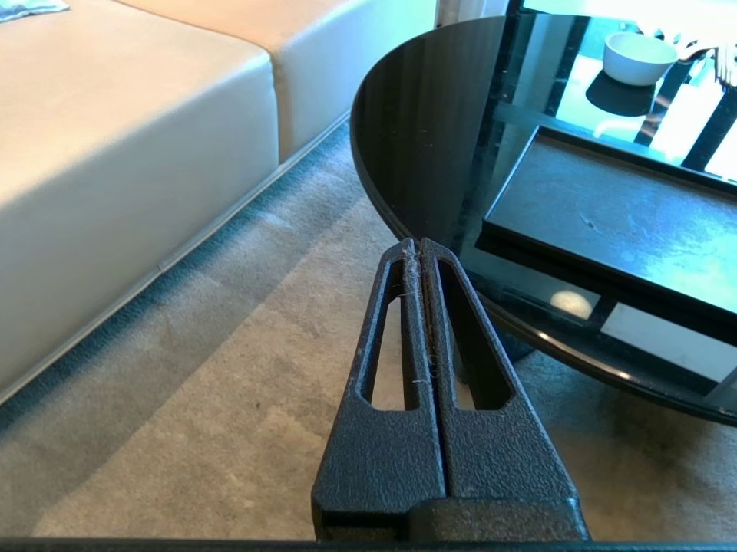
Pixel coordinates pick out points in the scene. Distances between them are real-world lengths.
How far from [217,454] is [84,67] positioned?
0.68m

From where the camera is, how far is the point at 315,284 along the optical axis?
1.08m

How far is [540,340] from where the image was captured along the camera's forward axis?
0.47 metres

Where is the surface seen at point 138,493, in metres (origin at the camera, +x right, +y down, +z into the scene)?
(-0.359, 0.340, 0.775)

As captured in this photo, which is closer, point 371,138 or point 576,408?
point 371,138

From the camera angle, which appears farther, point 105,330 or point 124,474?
point 105,330

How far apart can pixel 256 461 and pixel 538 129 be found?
0.67 metres

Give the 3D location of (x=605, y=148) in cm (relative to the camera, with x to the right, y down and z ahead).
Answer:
(32.3, -17.4, 68.2)

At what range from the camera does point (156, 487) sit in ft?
2.56

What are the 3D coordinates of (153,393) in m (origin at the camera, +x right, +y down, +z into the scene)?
(-0.387, 0.213, 0.898)

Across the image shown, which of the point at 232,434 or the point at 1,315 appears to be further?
the point at 232,434

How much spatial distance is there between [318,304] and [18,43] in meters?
0.70

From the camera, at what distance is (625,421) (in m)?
0.89

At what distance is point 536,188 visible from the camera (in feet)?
2.04

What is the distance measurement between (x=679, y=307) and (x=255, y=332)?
73.8cm

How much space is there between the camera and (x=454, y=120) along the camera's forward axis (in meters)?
0.74

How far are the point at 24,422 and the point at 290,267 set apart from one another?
22.07 inches

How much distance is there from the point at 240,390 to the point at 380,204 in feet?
1.61

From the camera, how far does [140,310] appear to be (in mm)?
1030

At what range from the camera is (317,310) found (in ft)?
3.40

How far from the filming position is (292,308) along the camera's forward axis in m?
1.04
